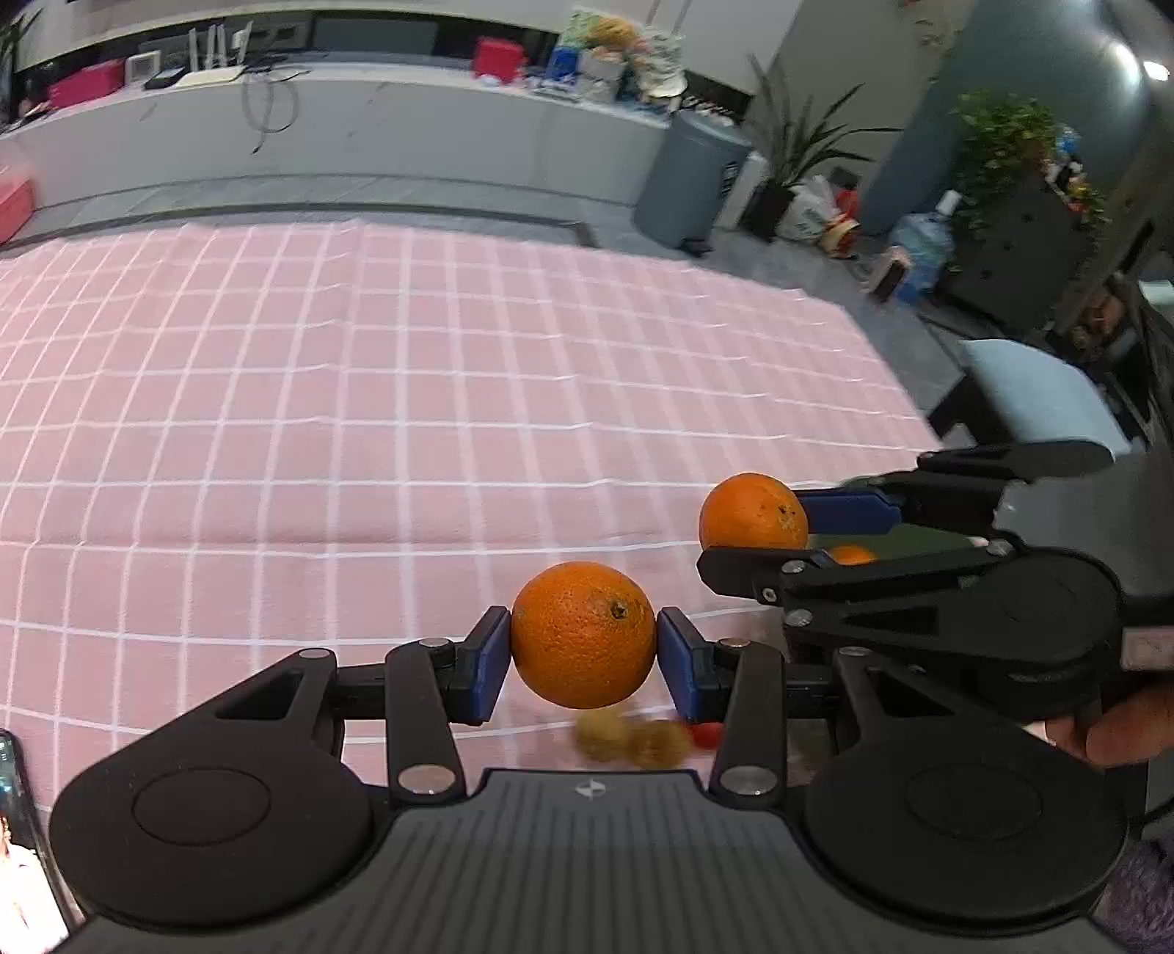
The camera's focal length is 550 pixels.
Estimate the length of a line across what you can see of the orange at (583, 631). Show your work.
Real size ~ 4.2 cm
Endpoints: (583, 561), (583, 710)
Size in the image = 710 - 561 = 149 px
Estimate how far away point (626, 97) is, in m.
1.415
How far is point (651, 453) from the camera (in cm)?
36.5
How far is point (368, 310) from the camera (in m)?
0.366
